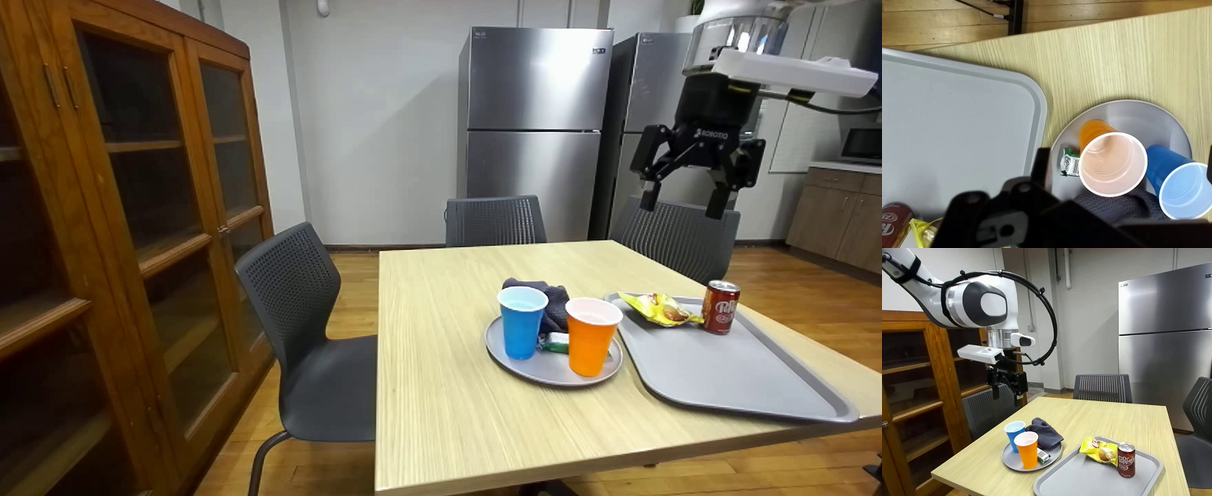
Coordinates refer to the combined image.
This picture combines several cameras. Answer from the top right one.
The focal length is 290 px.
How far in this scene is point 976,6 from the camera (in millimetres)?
1076

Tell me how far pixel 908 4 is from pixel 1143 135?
0.995 metres

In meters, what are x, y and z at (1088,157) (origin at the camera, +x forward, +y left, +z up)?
(0.471, -0.068, -0.055)

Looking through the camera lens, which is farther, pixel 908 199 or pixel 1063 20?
pixel 1063 20

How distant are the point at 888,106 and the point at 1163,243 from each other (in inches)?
18.47

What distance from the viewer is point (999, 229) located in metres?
0.105

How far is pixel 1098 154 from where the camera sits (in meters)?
0.487

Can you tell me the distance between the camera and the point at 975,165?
49.7cm

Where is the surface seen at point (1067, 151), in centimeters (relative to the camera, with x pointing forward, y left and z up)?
(48.2, -3.5, -4.6)

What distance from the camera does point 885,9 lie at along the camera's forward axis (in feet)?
3.599

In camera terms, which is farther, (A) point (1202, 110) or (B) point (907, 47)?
(B) point (907, 47)

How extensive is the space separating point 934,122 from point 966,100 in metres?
0.060

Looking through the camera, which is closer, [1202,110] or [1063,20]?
[1202,110]

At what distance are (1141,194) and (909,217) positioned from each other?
378 millimetres

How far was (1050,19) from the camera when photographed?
1.120m

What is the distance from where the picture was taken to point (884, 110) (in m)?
0.463

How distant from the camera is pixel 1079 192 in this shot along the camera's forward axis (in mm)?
521
